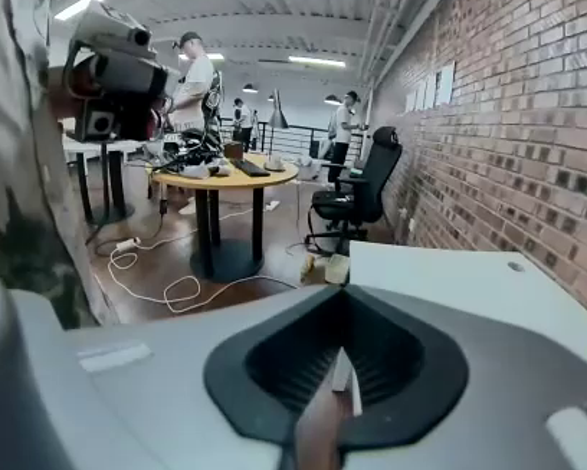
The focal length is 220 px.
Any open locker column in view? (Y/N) N
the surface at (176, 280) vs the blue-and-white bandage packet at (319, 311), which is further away not in frame
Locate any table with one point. (485, 278)
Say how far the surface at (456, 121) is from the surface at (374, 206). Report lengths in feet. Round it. around 3 ft
